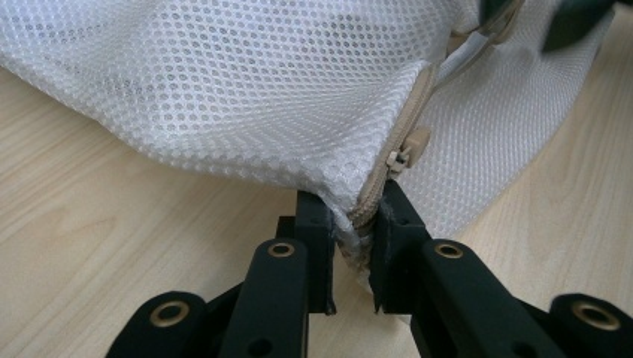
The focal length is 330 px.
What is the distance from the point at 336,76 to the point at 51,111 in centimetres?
15.0

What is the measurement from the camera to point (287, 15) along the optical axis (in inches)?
6.56

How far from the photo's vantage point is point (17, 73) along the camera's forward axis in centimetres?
16.1

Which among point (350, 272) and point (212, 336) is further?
point (350, 272)

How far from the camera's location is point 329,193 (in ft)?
0.278

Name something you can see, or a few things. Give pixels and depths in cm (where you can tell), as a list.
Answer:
- white mesh bag [247,90]
- beige zipper [399,149]: 9.7 cm

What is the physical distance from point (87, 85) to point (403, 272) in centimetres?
14.4

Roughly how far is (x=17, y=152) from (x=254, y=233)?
122 millimetres

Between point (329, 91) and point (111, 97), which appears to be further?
point (329, 91)

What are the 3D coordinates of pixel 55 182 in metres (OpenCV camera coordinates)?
(-0.120, 0.002, 0.148)

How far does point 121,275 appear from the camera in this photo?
130 mm

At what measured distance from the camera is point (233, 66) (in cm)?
15.2

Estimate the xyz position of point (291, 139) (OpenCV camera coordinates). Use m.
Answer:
(-0.008, -0.012, 0.099)

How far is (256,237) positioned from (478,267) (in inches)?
3.91

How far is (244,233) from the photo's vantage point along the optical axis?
0.144m

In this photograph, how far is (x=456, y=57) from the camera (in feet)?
0.562

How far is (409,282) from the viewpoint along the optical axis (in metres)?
0.076
